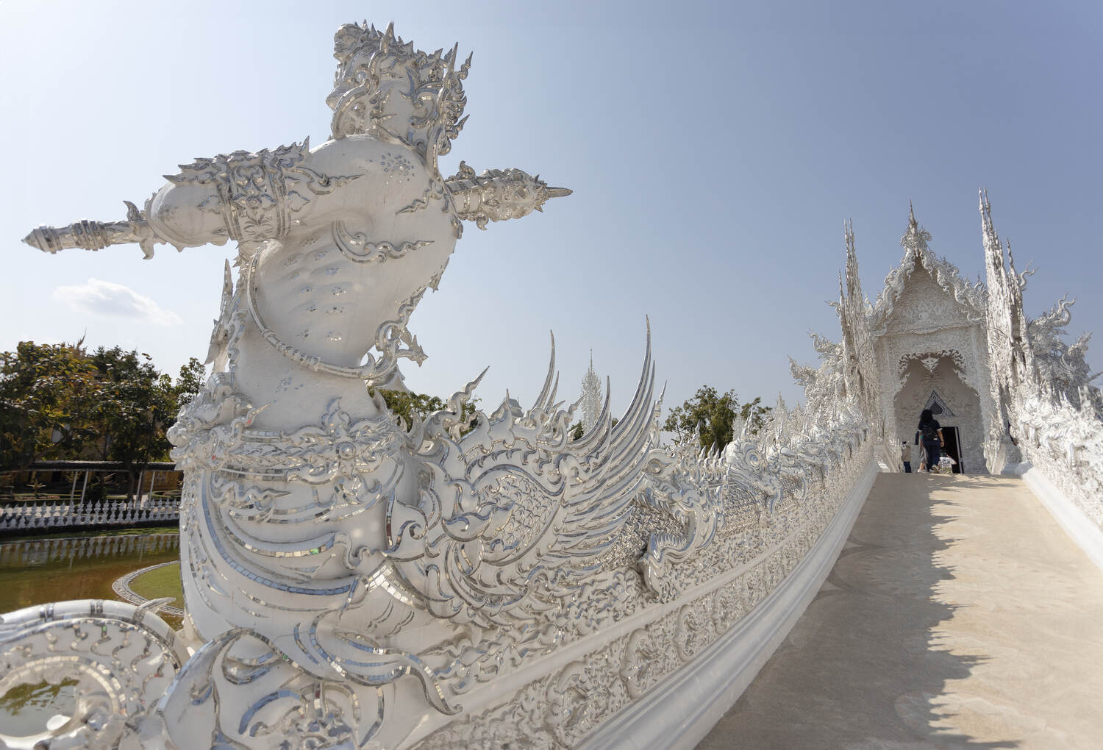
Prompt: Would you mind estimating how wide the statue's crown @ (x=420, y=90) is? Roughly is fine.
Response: around 65 cm

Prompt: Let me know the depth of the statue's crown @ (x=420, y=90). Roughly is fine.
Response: around 269 cm

